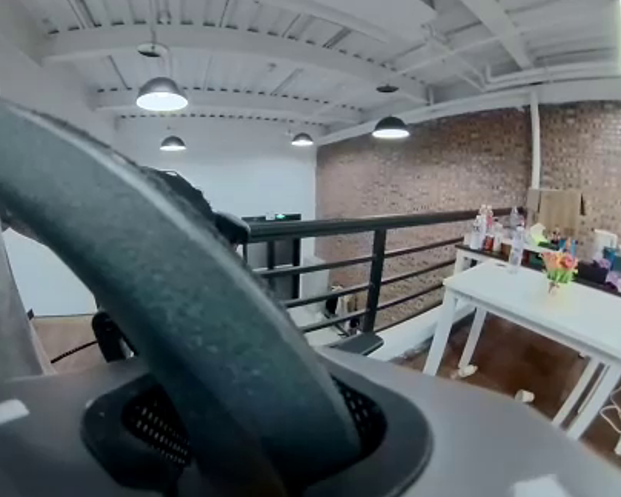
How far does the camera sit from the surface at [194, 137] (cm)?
489.3 cm
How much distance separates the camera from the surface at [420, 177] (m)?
4.151 m
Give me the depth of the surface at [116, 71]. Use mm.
2048 mm
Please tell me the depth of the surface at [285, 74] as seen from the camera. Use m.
3.150 m
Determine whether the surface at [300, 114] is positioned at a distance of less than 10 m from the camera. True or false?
true
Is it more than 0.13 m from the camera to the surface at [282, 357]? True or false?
false
